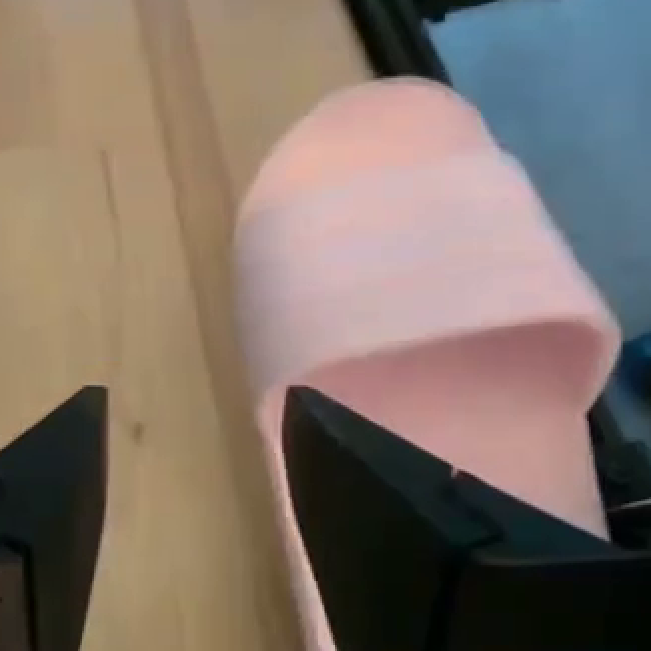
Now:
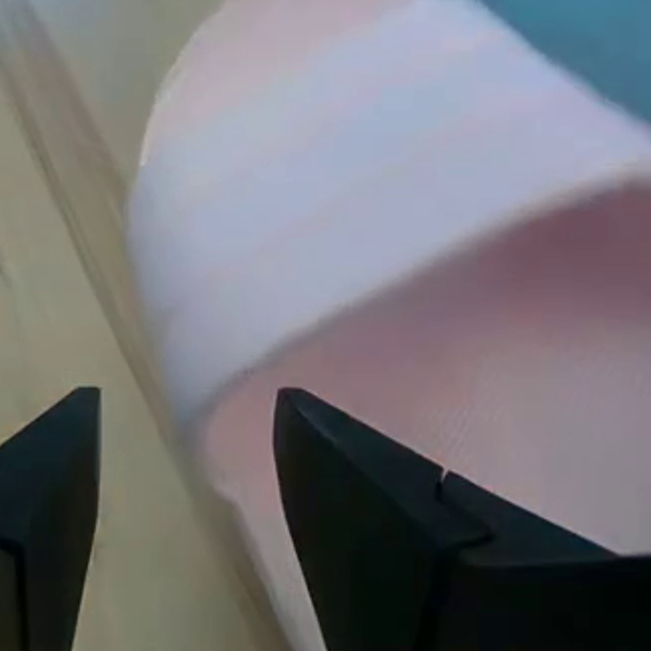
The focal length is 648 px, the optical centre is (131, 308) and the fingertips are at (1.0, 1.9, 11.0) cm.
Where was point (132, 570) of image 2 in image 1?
[159, 472]
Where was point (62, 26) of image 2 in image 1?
[208, 32]
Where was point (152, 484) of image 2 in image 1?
[189, 419]
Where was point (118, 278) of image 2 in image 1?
[204, 257]
